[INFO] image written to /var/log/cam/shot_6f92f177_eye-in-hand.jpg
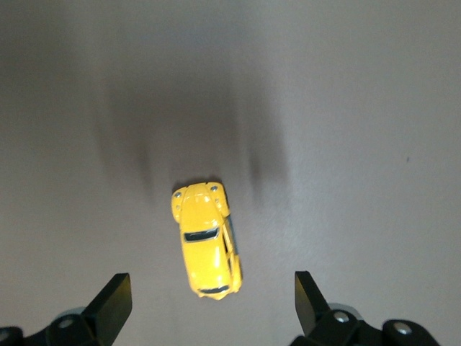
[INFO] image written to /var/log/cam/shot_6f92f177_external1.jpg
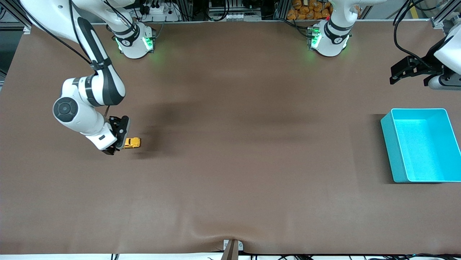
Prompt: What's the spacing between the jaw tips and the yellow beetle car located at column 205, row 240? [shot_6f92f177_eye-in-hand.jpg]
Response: 5.0 cm

